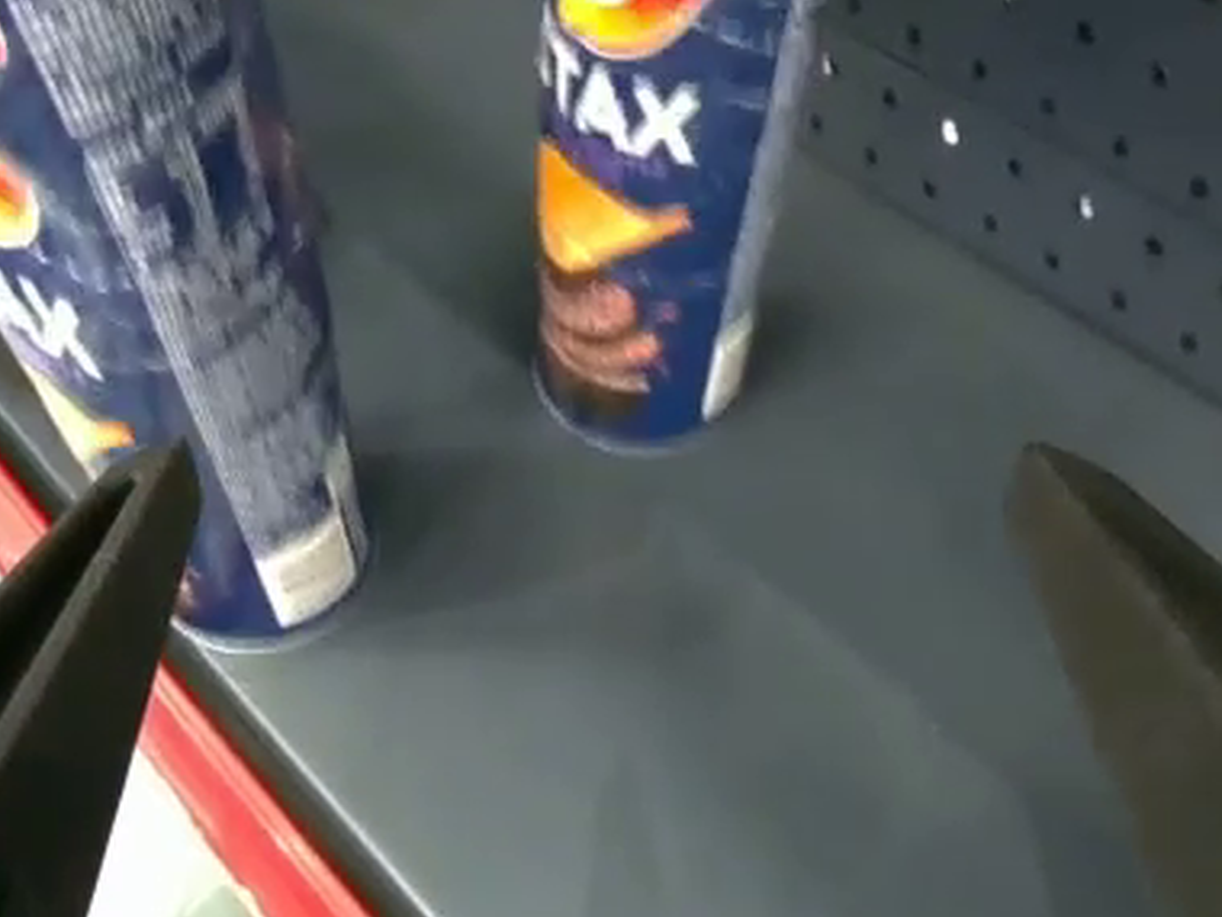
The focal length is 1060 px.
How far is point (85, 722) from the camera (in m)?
0.090
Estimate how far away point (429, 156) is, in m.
0.395
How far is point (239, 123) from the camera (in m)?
0.165
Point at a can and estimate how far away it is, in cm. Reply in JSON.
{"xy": [683, 11], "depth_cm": 19.2}
